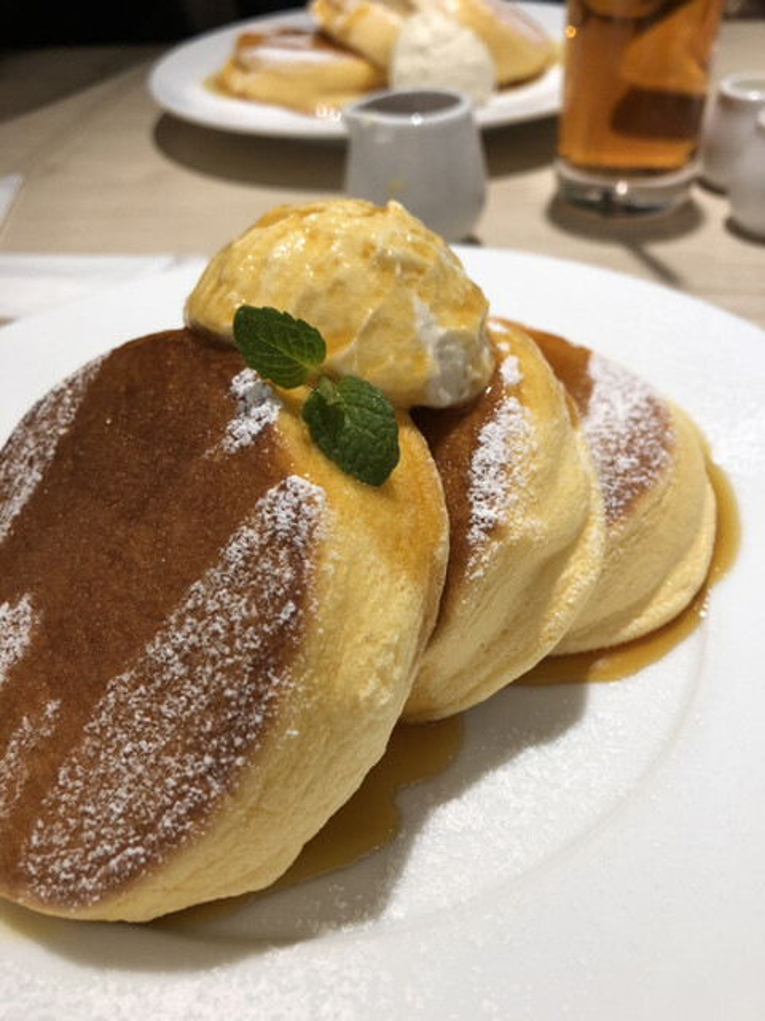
The range from the camera to the mint sprig at pixel (329,401) is 0.291 meters.
Checking the pancake at pixel (509,530) against the white ceramic syrup pitcher at pixel (418,157), the one with less depth is the pancake.
In this image, the depth of the whipped cream dollop at pixel (360,295) is roughly 0.299 meters.
The depth at the surface at (333,334) is 0.301 meters.
Measured from the camera, the surface at (426,860) is 0.294 meters away.
The range from the camera to the surface at (440,737) is 0.320 meters.
